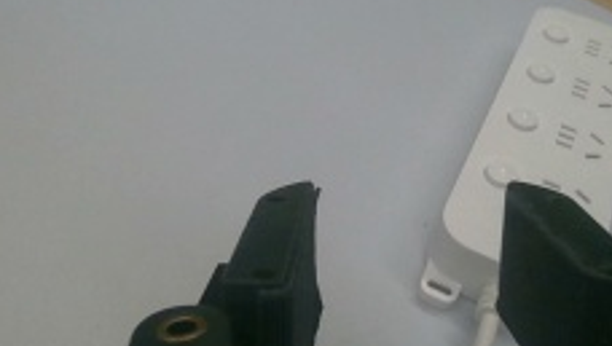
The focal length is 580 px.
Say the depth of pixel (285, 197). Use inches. 4.0 inches.
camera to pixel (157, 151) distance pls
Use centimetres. 28.6 centimetres.
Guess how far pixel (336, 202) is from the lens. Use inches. 10.7 inches.
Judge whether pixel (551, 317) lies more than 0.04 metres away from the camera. Yes.
